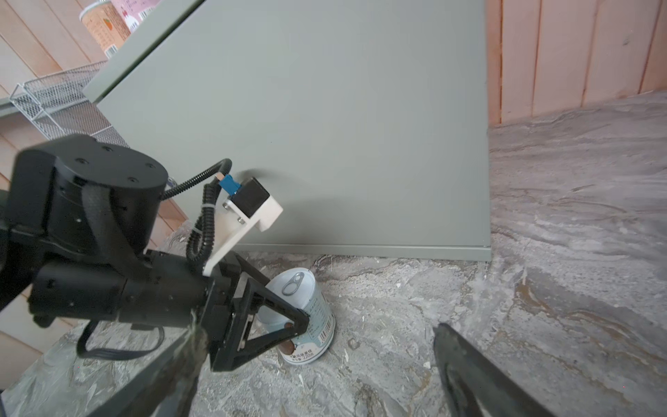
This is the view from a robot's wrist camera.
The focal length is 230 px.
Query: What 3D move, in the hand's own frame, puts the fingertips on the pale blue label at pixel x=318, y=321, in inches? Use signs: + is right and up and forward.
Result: (0.1, -5.2, 4.3)
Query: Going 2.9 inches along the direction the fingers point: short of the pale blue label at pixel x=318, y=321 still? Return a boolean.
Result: true
